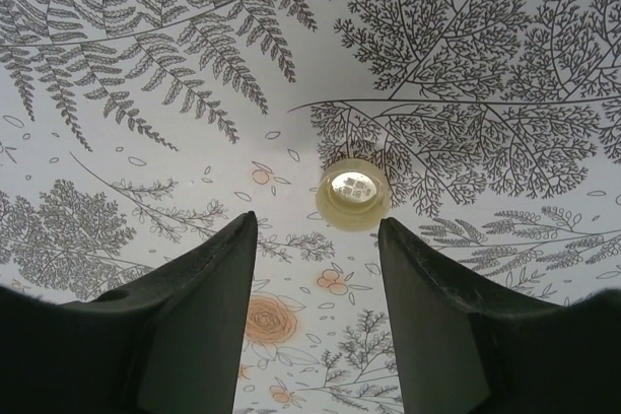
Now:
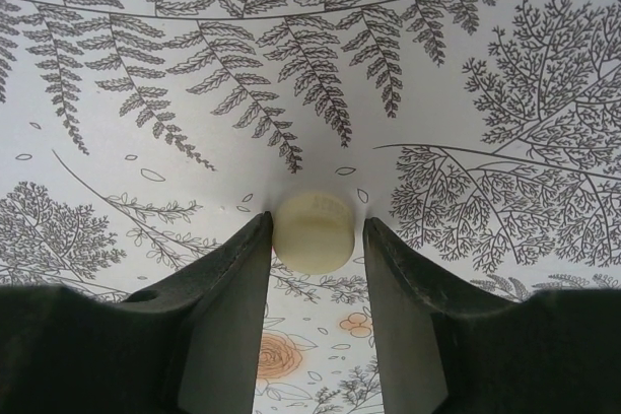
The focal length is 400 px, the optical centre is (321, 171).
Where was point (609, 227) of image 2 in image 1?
[534, 155]
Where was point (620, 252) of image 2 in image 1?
[558, 179]
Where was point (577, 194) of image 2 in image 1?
[486, 125]
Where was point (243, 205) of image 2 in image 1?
[205, 177]
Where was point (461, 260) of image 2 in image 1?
[401, 206]
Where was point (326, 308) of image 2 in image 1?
[300, 267]
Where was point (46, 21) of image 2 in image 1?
[45, 57]
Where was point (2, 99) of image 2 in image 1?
[32, 119]
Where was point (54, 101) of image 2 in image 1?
[62, 114]
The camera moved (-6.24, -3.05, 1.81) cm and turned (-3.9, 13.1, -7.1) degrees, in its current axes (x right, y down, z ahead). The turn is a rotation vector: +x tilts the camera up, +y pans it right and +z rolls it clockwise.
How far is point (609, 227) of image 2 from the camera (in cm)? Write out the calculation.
Match in image 1: (534, 155)
Lens distortion: small
Corrected for the turn = (534, 155) rotated by (3.9, -13.1, 7.1) degrees = (430, 149)
Shift in x = 430 - 609 = -179 px
Pixels from centre = 430 - 321 = 109 px
Depth = (focal length · move right - pixels from centre · move ahead) / shift = (400 · (-6.24) - 109 · 1.81) / (-179) = (-2496 - 197.29) / (-179) = -2693.29 / (-179) = 15.0 cm
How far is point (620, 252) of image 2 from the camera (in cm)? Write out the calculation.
Match in image 1: (558, 179)
Lens distortion: small
Corrected for the turn = (558, 179) rotated by (3.9, -13.1, 7.1) degrees = (447, 173)
Shift in x = 447 - 620 = -173 px
Pixels from centre = 447 - 321 = 126 px
Depth = (focal length · move right - pixels from centre · move ahead) / shift = (400 · (-6.24) - 126 · 1.81) / (-173) = (-2496 - 228.06) / (-173) = -2724.06 / (-173) = 15.7 cm
